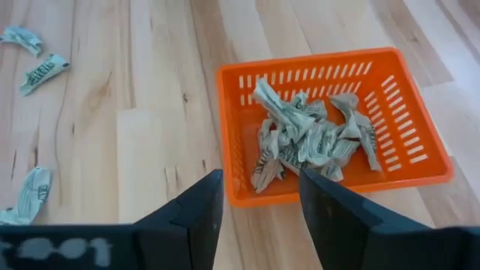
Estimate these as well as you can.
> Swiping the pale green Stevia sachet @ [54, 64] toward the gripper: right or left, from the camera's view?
right
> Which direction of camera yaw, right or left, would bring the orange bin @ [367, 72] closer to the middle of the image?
right
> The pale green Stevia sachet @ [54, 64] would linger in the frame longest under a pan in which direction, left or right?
left
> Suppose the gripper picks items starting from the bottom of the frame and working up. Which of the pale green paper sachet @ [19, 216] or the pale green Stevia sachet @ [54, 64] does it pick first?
the pale green paper sachet
